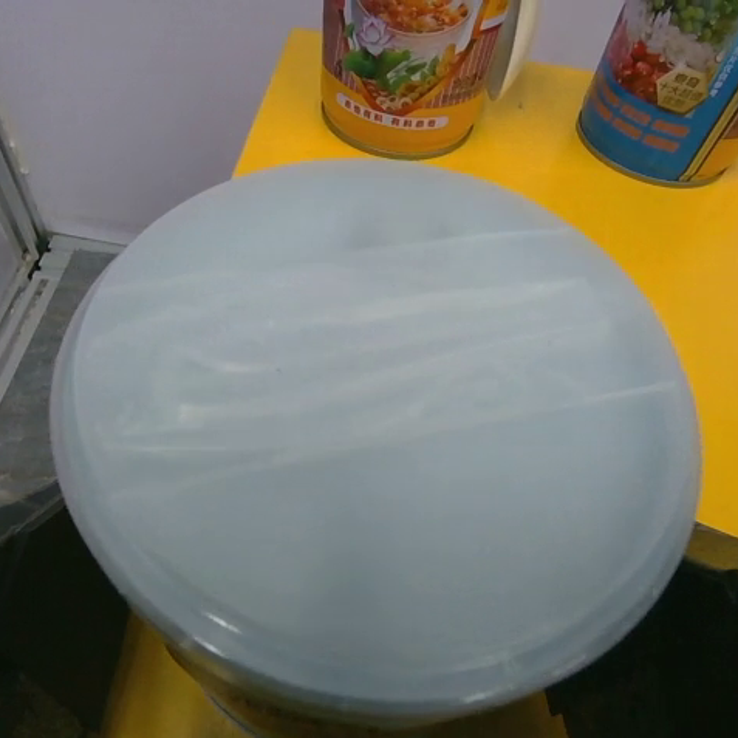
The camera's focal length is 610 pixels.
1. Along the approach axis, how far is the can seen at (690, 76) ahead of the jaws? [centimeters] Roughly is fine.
13 cm
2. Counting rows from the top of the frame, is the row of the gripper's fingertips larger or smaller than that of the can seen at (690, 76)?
larger
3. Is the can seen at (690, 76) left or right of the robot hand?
right
